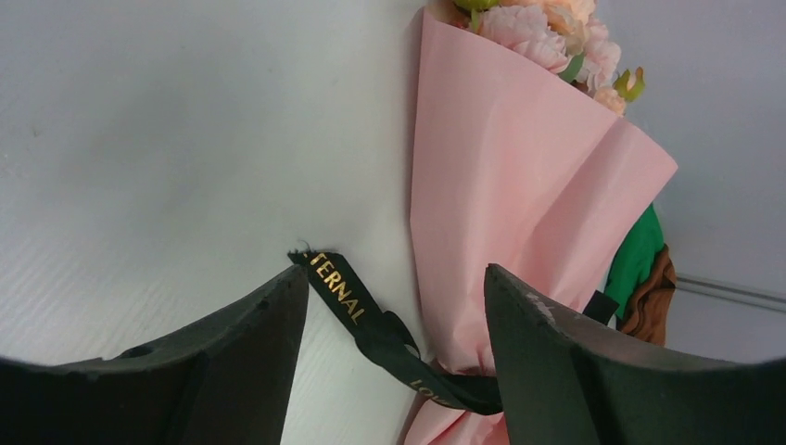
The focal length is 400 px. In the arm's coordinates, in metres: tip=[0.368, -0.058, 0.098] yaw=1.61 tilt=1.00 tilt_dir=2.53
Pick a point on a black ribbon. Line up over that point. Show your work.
Black ribbon: at (467, 393)
Spot straight below the gripper: (280, 241)
Offset right in the picture ≈ 0.093 m
Offset up in the picture ≈ -0.102 m
Picture right, in the arm's axes = (cos(yaw), sin(yaw)) = (cos(1.61), sin(1.61)) = (-0.039, 0.999)
Picture up, in the arm's axes = (-sin(yaw), cos(yaw)) = (-0.999, -0.039)
Move = offset right × picture right + offset up × picture up = 0.093 × (-0.039, 0.999) + (-0.102) × (-0.999, -0.039) = (0.098, 0.097) m
Target = tip + move = (0.368, -0.058) + (0.098, 0.097) = (0.466, 0.039) m
Length of the move = √(0.098² + 0.097²) = 0.138 m
Lined up before moving (within 0.02 m)? 0.138 ≥ 0.02, so no
